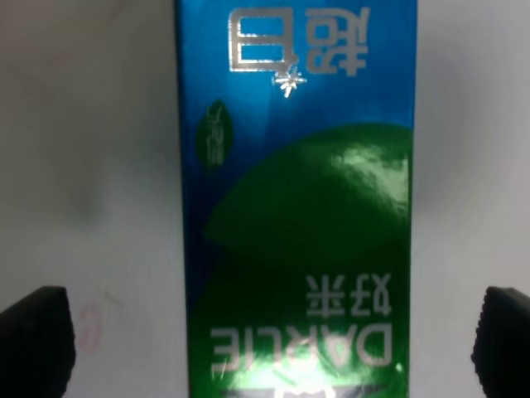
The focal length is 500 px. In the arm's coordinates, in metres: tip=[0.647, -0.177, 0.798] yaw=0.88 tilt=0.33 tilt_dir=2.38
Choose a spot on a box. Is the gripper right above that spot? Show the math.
Box: pixel (297, 207)
Where the gripper would land: (277, 324)
Offset right in the picture ≈ 0.004 m
Offset up in the picture ≈ 0.028 m
Picture right, in the arm's axes = (cos(yaw), sin(yaw)) = (cos(0.88), sin(0.88)) = (0.637, 0.771)
Picture up, in the arm's axes = (-sin(yaw), cos(yaw)) = (-0.771, 0.637)
Move = offset right * picture right + offset up * picture up = 0.004 * (0.637, 0.771) + 0.028 * (-0.771, 0.637) = (-0.019, 0.021) m
Target = tip + move = (0.647, -0.177) + (-0.019, 0.021) = (0.628, -0.156) m
Distance to move = sqrt((-0.019)^2 + 0.021^2) = 0.028 m
Lined up (within 0.02 m)? 0.028 >= 0.02, so no
